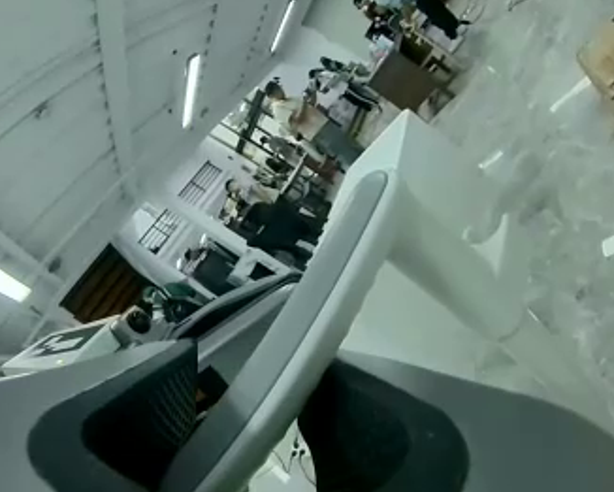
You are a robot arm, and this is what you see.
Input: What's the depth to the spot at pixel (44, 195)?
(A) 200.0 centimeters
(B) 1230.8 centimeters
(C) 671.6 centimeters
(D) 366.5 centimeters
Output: A
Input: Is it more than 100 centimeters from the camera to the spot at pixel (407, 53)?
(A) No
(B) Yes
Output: B
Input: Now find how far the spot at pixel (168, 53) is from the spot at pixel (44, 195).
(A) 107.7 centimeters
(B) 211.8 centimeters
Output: B
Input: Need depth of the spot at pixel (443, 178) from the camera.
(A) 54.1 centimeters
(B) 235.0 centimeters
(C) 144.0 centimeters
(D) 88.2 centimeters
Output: C
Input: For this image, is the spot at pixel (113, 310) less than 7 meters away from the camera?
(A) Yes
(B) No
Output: A
